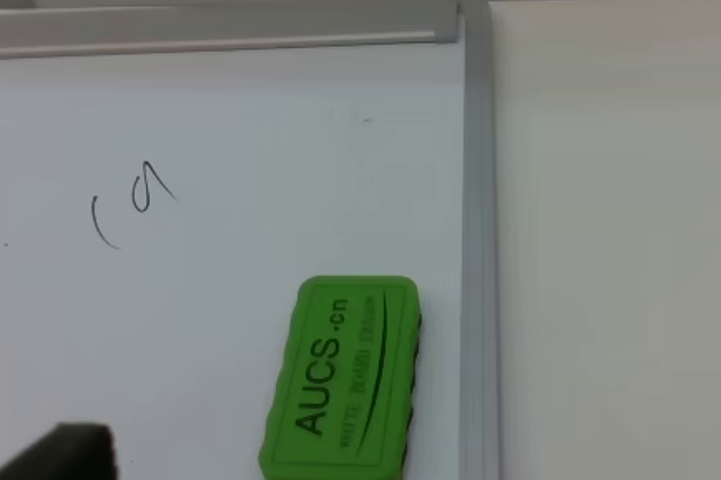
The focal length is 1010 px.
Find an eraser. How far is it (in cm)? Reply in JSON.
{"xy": [338, 424], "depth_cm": 42.4}
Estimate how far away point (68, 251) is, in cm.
53.8
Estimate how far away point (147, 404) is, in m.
0.469
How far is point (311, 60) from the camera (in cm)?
63.1
